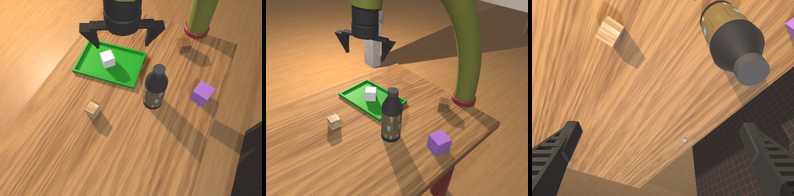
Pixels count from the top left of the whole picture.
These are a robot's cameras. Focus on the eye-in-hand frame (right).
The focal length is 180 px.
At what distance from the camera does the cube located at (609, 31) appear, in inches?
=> Maybe 11.2 inches.
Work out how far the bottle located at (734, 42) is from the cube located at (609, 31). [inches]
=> 7.8 inches
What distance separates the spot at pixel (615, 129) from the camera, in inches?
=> I'd estimate 19.5 inches.
